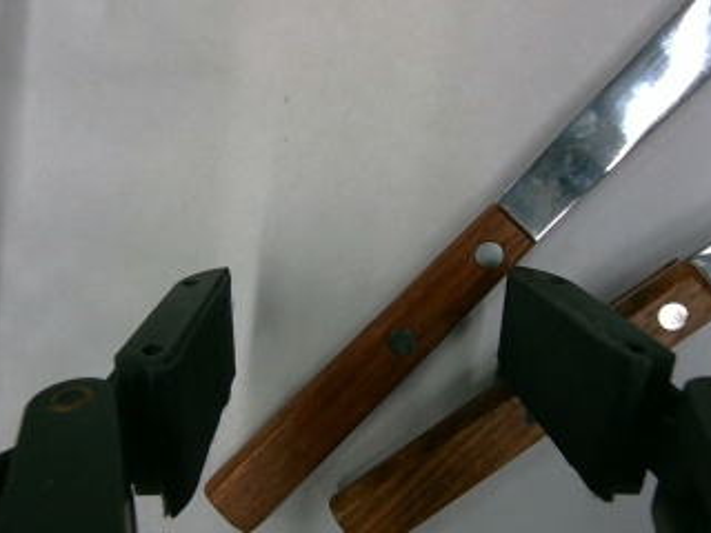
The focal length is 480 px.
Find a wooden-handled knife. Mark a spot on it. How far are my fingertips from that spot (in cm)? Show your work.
Where the fingertips would meet: at (372, 294), depth ≈ 11.2 cm
Wooden-handled knife: at (709, 27), depth ≈ 10.0 cm
Ahead = object depth - fingertip depth = 10.0 - 11.2 = -1.2 cm
Right of the fingertips ≈ 7.0 cm
Down from the fingertips ≈ -5.7 cm
Straight-line distance = √(ahead² + right² + down²) = √((-1.2)² + 7.0² + (-5.7)²) = 9.1 cm
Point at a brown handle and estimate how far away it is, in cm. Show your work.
Pixel: (247, 487)
Edge pixels: (346, 344), (390, 389)
Span in pixels = √((390 - 346)² + (389 - 344)²) = 63 px
True span ≈ 1.4 cm
Depth = focal length × true span / span in pixels = 480 × 1.4 / 63 = 10.7 cm
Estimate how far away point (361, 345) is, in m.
0.11
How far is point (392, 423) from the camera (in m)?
0.12
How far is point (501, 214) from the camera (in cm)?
10.4
